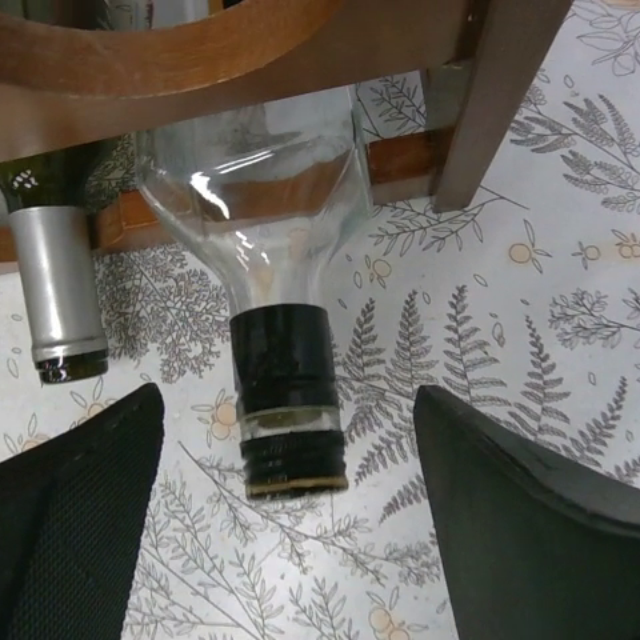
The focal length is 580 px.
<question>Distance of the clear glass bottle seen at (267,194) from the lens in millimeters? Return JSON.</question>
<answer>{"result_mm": 170}</answer>
